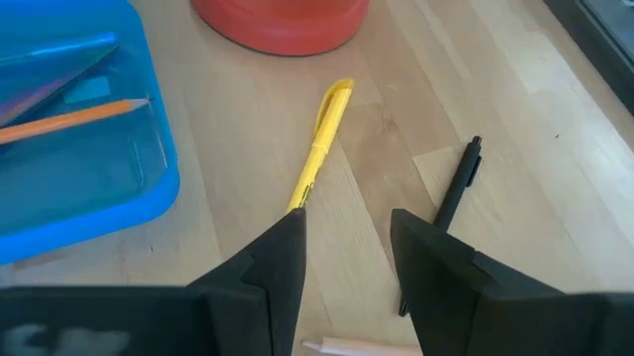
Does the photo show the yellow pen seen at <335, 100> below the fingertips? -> No.
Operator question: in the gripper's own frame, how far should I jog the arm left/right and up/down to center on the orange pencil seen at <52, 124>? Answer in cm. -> You'd move 15.2 cm to the left and 2.3 cm up.
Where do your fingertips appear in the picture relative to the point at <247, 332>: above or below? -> In the picture, the fingertips are above the point at <247, 332>.
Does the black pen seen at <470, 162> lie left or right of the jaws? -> The answer is right.
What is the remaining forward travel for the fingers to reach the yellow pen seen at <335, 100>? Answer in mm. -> That'd be 132 mm.
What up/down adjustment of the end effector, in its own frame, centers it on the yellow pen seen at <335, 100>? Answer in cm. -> The up/down offset of the yellow pen seen at <335, 100> from the tool axis, in the end effector's frame, is 2.8 cm up.
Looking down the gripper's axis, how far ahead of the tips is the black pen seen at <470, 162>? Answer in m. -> Still 0.122 m.
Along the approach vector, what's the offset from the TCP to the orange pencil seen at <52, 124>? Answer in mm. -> About 73 mm, forward only.
